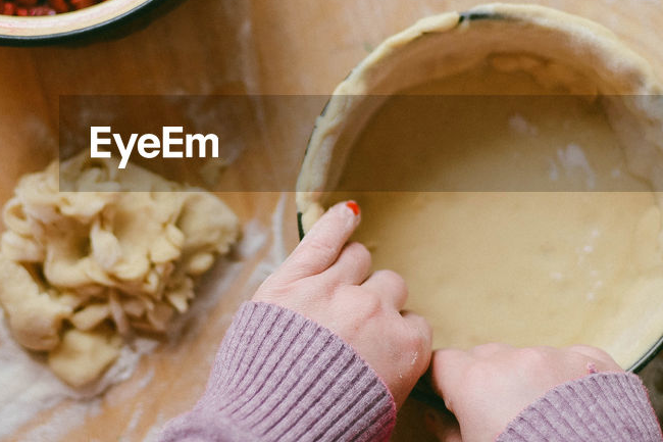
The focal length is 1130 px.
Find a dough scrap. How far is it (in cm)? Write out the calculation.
Location: (100, 258)
Edges: (3, 308), (217, 199)
Span in pixels = sqrt((217 - 3)^2 + (308 - 199)^2) = 240 px
True span ≈ 13.1 cm
Distance = focal length * true span / span in pixels = 1130 * 13.1 / 240 = 61.7 cm
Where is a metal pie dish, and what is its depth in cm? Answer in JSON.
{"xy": [594, 79], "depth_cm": 58.1}
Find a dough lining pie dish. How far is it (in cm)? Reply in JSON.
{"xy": [520, 181], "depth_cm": 60.9}
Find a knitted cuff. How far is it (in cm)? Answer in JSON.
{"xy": [300, 397], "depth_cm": 51.8}
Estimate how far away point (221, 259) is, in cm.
63.0
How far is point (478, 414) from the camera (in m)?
0.53
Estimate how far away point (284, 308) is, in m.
0.54
